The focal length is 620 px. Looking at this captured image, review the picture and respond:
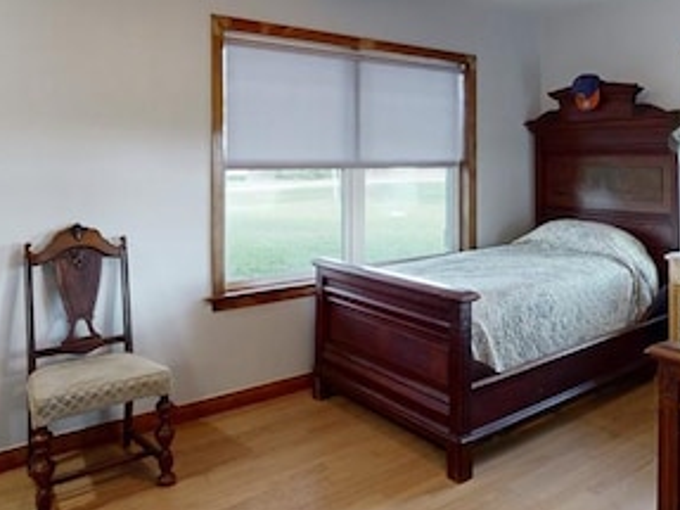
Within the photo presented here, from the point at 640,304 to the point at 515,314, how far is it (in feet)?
3.76

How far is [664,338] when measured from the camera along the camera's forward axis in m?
3.69

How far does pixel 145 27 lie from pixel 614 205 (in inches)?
121

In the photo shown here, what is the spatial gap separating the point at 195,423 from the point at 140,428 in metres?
0.25

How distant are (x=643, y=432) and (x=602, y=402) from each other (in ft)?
1.28

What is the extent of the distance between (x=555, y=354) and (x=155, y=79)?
2.43m

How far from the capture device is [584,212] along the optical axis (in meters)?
4.24

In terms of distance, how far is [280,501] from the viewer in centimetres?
266

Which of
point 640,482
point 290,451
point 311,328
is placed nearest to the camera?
point 640,482

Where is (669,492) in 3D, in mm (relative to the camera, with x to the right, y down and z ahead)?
(995, 703, 1795)

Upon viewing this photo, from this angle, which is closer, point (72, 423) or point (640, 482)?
point (640, 482)

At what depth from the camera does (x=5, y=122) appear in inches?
116

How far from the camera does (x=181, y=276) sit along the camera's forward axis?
341 centimetres

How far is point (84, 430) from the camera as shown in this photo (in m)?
3.26

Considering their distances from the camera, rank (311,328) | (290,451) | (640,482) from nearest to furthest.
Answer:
(640,482)
(290,451)
(311,328)

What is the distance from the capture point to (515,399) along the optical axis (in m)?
2.88

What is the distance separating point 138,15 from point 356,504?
2.47m

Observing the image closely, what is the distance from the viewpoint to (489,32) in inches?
168

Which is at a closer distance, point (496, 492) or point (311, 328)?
point (496, 492)

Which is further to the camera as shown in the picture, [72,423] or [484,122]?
[484,122]

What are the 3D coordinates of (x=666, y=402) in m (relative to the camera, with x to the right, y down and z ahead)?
(0.99, 0.44, 1.77)

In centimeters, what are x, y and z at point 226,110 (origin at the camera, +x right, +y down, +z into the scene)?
(-58, -80, 344)

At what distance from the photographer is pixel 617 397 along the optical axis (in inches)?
133
